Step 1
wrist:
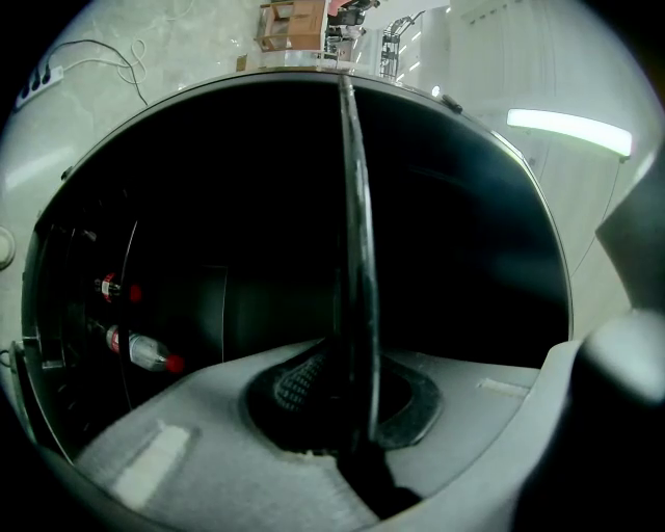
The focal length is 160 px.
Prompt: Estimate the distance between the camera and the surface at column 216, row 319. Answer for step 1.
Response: 26.8 centimeters

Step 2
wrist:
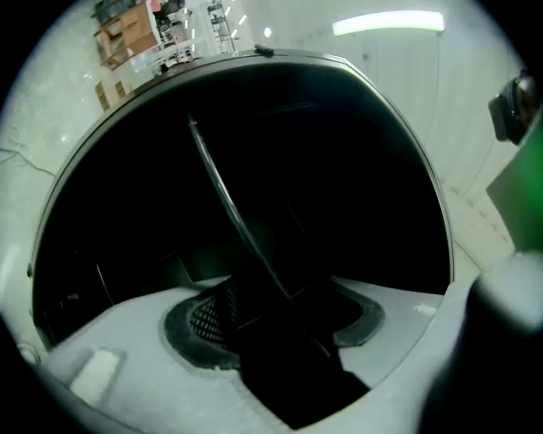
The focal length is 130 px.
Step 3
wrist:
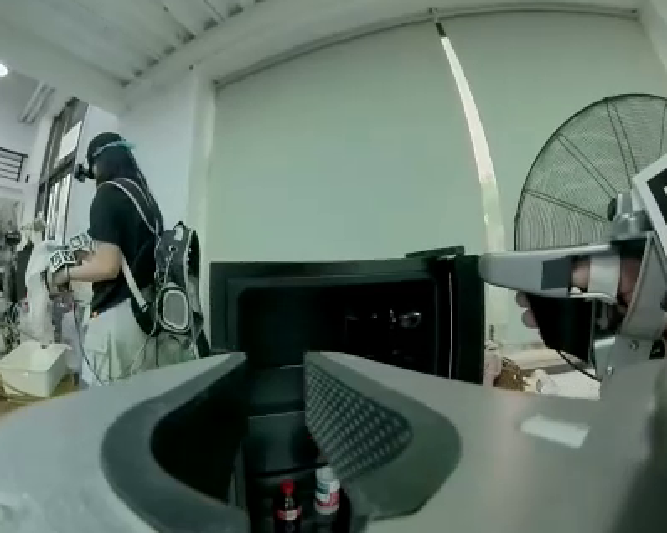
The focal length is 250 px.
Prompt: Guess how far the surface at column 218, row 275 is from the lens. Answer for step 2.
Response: 28.9 centimeters

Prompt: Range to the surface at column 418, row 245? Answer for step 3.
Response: 135.7 centimeters

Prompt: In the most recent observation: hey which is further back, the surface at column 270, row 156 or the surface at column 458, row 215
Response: the surface at column 270, row 156

